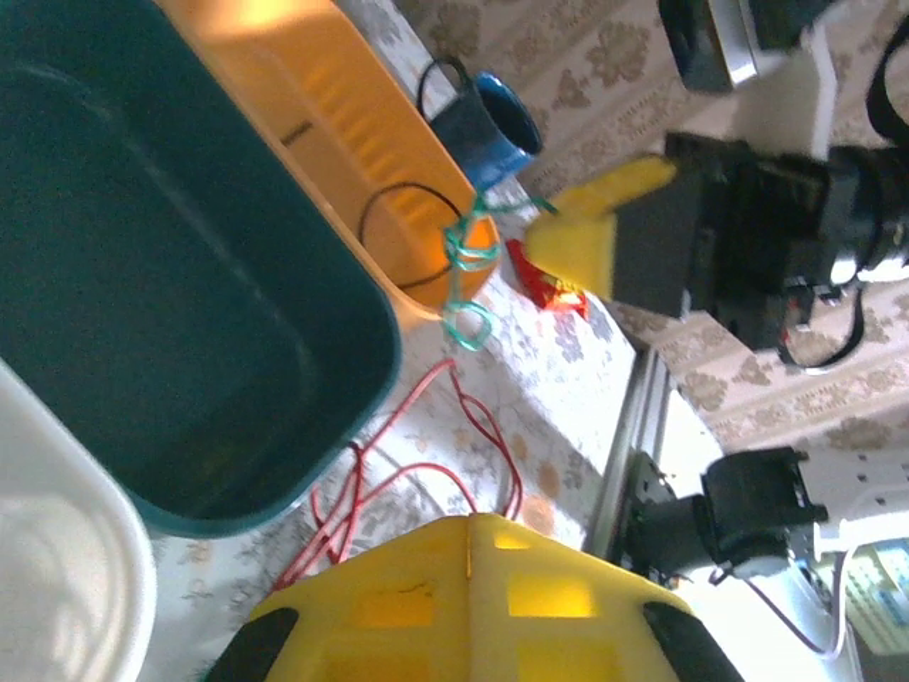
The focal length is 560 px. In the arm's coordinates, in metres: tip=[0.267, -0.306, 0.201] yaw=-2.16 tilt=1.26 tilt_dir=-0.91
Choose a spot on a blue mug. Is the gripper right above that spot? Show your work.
Blue mug: pixel (487, 131)
Spot straight below the gripper: (114, 667)
Error right in the image ≈ 0.121 m
Error up in the image ≈ 0.385 m
Image right, in the arm's axes = (cos(yaw), sin(yaw)) = (cos(-2.16), sin(-2.16)) = (-0.556, -0.831)
Image up, in the arm's axes = (-sin(yaw), cos(yaw)) = (0.831, -0.556)
Move = error right × image right + error up × image up = 0.121 × (-0.556, -0.831) + 0.385 × (0.831, -0.556) = (0.253, -0.315) m
New position = tip + move = (0.267, -0.306) + (0.253, -0.315) = (0.520, -0.621) m
Distance to move = √(0.253² + (-0.315)²) = 0.404 m
Lined up (within 0.02 m)? 0.404 ≥ 0.02, so no
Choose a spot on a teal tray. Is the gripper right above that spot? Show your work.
Teal tray: pixel (191, 316)
Spot straight below the gripper: (114, 667)
Error right in the image ≈ -0.021 m, after correcting for the viewing angle (in raw pixels, the point is right of the landing spot)
Error up in the image ≈ 0.150 m
Image right, in the arm's axes = (cos(yaw), sin(yaw)) = (cos(-2.16), sin(-2.16)) = (-0.556, -0.831)
Image up, in the arm's axes = (-sin(yaw), cos(yaw)) = (0.831, -0.556)
Move = error right × image right + error up × image up = -0.021 × (-0.556, -0.831) + 0.150 × (0.831, -0.556) = (0.136, -0.066) m
New position = tip + move = (0.267, -0.306) + (0.136, -0.066) = (0.403, -0.372) m
Distance to move = √(0.136² + (-0.066)²) = 0.151 m
Lined up (within 0.02 m)? 0.151 ≥ 0.02, so no
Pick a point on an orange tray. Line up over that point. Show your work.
Orange tray: pixel (291, 60)
Spot straight below the gripper: (114, 667)
Error right in the image ≈ -0.026 m, after correcting for the viewing angle (in raw pixels, the point is right of the landing spot)
Error up in the image ≈ 0.383 m
Image right, in the arm's axes = (cos(yaw), sin(yaw)) = (cos(-2.16), sin(-2.16)) = (-0.556, -0.831)
Image up, in the arm's axes = (-sin(yaw), cos(yaw)) = (0.831, -0.556)
Move = error right × image right + error up × image up = -0.026 × (-0.556, -0.831) + 0.383 × (0.831, -0.556) = (0.333, -0.191) m
New position = tip + move = (0.267, -0.306) + (0.333, -0.191) = (0.600, -0.497) m
Distance to move = √(0.333² + (-0.191)²) = 0.384 m
Lined up to begin with (within 0.02 m)? 0.384 ≥ 0.02, so no
